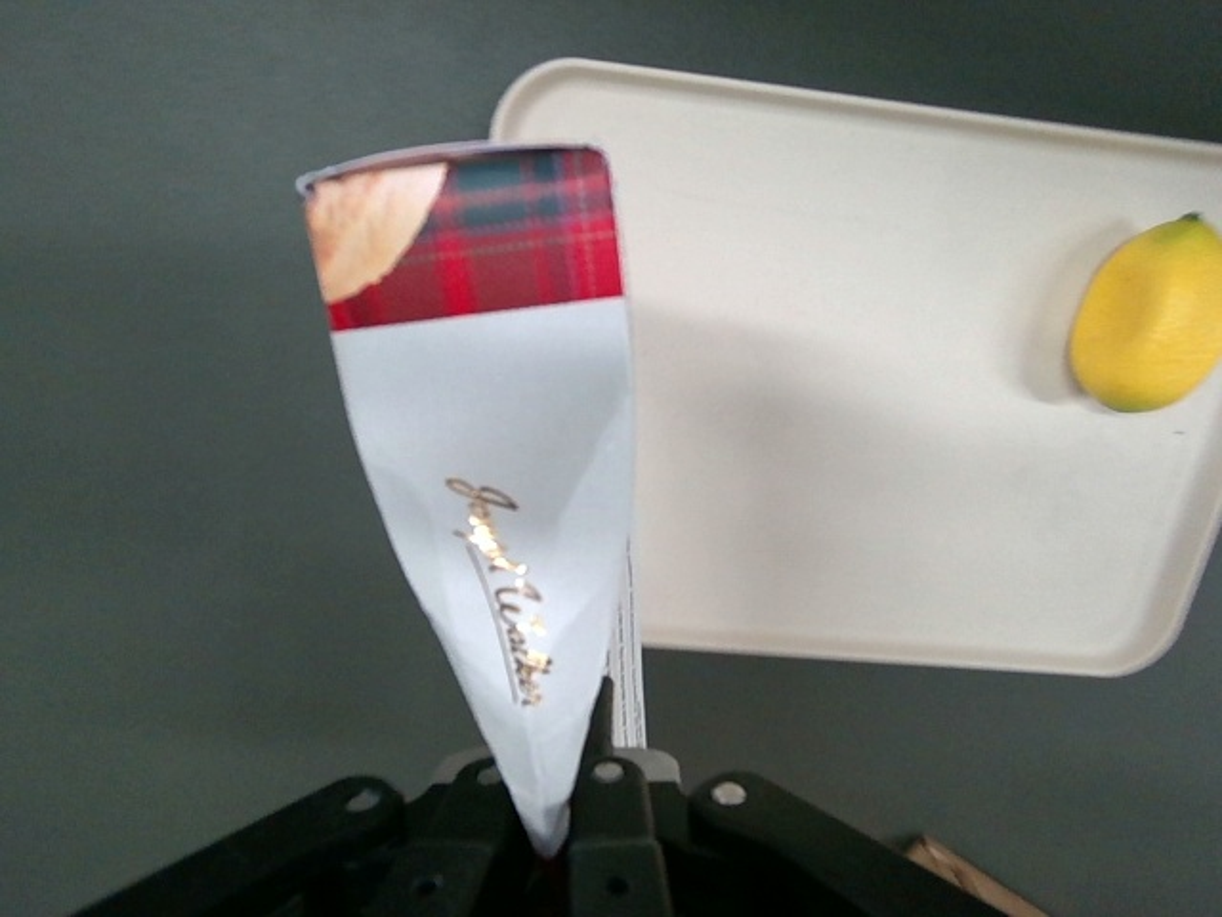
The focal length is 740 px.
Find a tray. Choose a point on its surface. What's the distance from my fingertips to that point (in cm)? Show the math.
Where the fingertips would meet: at (561, 705), depth ≈ 16.3 cm
Tray: at (881, 476), depth ≈ 36.6 cm
Forward = object depth - fingertip depth = 36.6 - 16.3 = 20.3 cm
Right of the fingertips ≈ 14.3 cm
Down from the fingertips ≈ -4.8 cm
Straight-line distance = sqrt(forward^2 + right^2 + down^2) = sqrt(20.3^2 + 14.3^2 + (-4.8)^2) = 25.3 cm
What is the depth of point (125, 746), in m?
0.386
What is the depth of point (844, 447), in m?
0.360
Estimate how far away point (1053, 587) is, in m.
0.389
